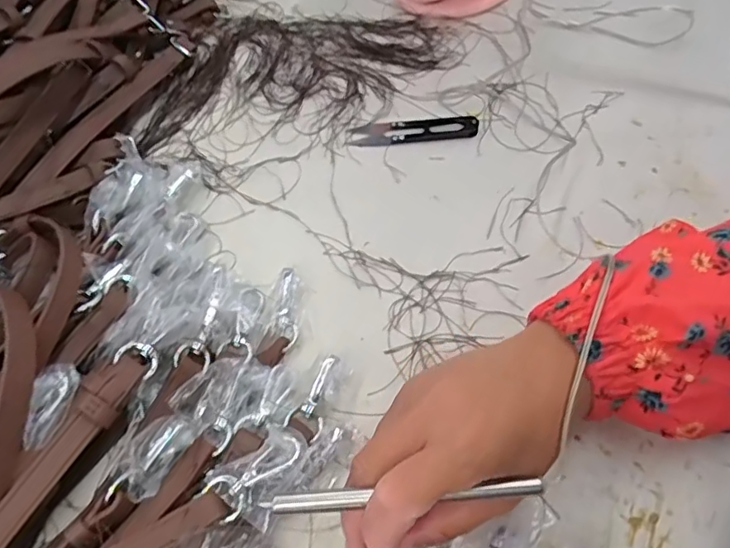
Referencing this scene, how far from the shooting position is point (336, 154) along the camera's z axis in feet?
1.465

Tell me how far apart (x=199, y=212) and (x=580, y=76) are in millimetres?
324

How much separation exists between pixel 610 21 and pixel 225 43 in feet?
1.103

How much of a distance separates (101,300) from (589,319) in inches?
11.19

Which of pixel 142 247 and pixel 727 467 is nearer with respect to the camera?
pixel 727 467

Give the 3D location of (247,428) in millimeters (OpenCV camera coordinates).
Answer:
(-68, 89, 330)

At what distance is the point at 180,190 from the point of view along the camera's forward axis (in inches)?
16.36

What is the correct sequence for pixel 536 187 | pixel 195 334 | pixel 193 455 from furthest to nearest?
pixel 536 187 > pixel 195 334 > pixel 193 455

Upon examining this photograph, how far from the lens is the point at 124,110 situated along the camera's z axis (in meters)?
0.451

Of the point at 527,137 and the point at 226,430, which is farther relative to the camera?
the point at 527,137

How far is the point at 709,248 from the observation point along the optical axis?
308mm

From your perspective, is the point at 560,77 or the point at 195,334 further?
the point at 560,77

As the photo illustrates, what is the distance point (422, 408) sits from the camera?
26.7 centimetres

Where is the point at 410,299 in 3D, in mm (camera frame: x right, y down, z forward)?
(30, 17, 382)

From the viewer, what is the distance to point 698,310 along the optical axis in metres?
0.283

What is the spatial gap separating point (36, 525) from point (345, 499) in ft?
0.565

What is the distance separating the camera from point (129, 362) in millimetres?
317

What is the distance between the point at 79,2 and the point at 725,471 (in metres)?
0.557

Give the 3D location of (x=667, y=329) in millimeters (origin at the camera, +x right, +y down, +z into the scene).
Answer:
(150, 27, 282)

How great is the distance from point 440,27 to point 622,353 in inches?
13.24

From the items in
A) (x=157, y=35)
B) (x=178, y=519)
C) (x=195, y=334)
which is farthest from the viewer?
(x=157, y=35)

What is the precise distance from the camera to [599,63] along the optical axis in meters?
0.471

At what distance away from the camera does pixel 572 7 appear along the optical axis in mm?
509
